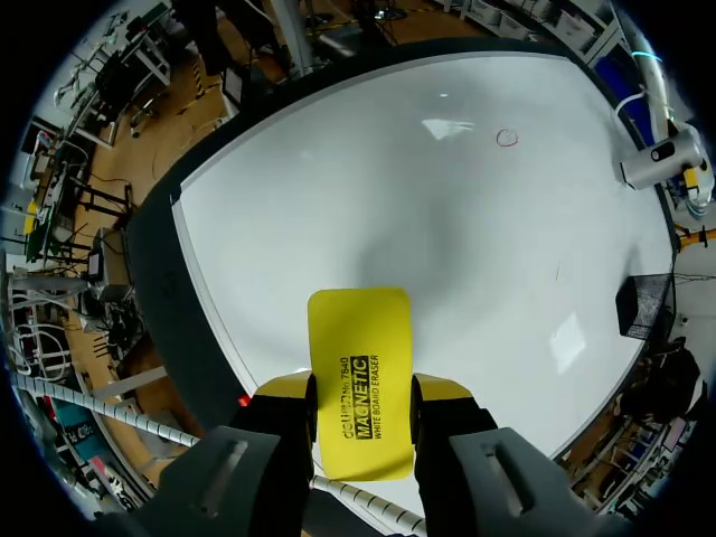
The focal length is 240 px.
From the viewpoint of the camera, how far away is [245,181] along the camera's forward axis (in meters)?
0.212

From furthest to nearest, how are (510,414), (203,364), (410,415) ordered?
(203,364), (510,414), (410,415)

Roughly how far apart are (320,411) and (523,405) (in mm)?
233

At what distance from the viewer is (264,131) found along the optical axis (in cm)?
21.5

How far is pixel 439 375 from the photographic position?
0.194 meters

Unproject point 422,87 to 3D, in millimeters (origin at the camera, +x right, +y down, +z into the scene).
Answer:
(69, -220, 209)

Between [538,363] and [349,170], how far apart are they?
0.279 m

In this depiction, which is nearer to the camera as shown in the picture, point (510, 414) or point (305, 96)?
point (510, 414)

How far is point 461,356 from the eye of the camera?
19.4cm

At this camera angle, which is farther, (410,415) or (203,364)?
(203,364)

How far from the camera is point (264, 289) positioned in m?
0.205

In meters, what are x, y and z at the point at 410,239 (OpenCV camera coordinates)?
(0.040, -0.029, 0.201)

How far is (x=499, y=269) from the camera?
0.196m

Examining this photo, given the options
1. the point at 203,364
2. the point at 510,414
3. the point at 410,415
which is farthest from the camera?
the point at 203,364

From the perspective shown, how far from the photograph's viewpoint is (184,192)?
8.52 inches

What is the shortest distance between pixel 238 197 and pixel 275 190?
0.044 m

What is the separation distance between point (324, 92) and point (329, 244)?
188 millimetres

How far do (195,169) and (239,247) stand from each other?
141 mm

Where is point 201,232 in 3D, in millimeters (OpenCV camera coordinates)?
(-177, -45, 212)

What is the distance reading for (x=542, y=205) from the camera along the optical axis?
0.197 meters

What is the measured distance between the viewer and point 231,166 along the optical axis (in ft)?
0.703

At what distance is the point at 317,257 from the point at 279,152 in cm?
12.2
